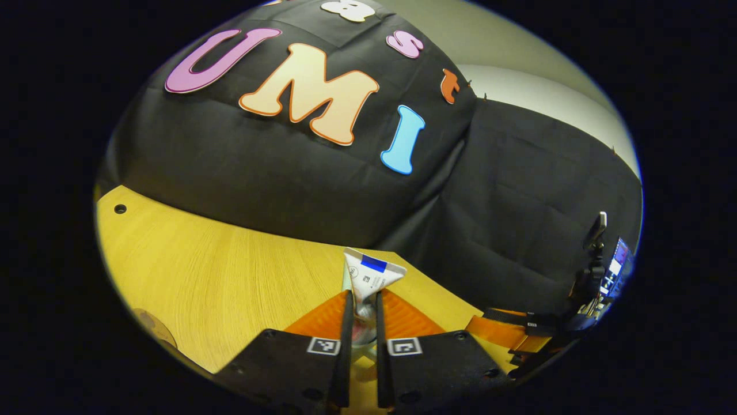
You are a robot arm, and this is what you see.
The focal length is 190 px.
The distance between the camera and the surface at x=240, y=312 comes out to 16.9 centimeters.
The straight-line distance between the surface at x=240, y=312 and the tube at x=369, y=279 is 20.0 centimeters.
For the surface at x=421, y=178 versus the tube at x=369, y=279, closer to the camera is the tube at x=369, y=279.
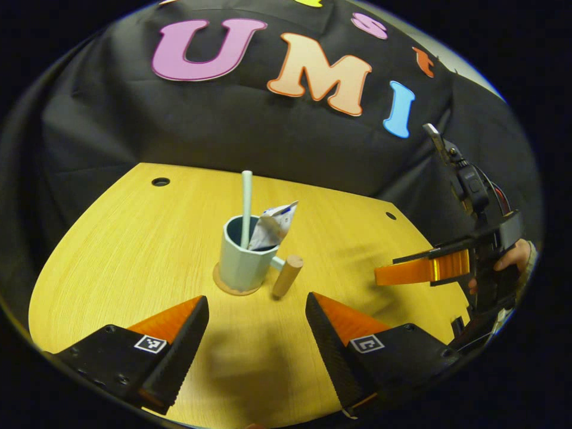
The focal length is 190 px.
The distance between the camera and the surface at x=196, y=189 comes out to 44.8 centimeters.
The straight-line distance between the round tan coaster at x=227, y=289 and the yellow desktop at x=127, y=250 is 18.7 centimeters.
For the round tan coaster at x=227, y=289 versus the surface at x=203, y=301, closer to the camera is the surface at x=203, y=301.
